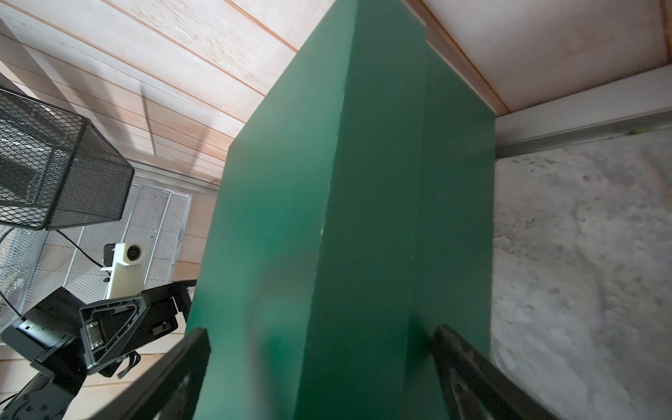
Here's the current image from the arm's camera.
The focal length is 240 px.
1. fingertips to the dark green shoebox at (x=345, y=218), forward component along the gripper's pointing direction only (centimetres)?
Around 0.6 centimetres
2. Gripper aimed at the dark green shoebox at (x=345, y=218), within 3 centimetres?
No
